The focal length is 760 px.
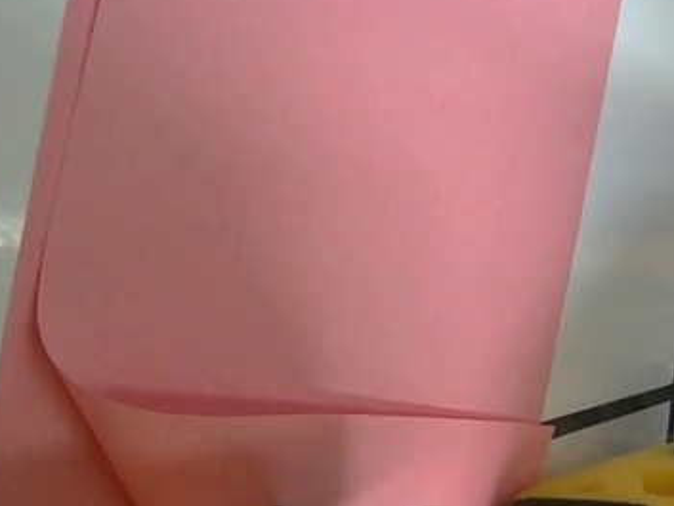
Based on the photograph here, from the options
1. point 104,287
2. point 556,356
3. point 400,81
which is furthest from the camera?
point 556,356

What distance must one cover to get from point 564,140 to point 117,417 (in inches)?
3.51

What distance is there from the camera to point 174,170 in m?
0.082

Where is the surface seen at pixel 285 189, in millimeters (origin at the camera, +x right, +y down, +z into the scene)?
(-6, -8, 92)

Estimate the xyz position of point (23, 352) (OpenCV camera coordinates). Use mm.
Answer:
(-31, 10, 73)

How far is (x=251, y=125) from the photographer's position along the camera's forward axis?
88 mm

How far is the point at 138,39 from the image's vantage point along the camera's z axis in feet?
0.254

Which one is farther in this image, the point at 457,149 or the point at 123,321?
the point at 457,149

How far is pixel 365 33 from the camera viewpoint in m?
0.098

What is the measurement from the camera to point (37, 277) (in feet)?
0.240

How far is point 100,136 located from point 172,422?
0.032 metres

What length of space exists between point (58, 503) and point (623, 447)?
123 mm

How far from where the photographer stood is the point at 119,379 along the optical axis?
0.263ft

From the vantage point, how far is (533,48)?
0.123 meters

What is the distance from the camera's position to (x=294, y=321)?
96mm

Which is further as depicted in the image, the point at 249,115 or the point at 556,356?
the point at 556,356

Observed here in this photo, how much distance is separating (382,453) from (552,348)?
44mm

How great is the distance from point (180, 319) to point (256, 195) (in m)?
0.017

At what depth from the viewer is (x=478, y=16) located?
0.113m

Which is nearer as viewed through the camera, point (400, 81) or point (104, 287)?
point (104, 287)

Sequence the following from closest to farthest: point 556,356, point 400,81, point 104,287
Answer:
point 104,287 → point 400,81 → point 556,356

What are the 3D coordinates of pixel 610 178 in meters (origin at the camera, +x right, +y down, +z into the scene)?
(0.052, -0.014, 0.143)
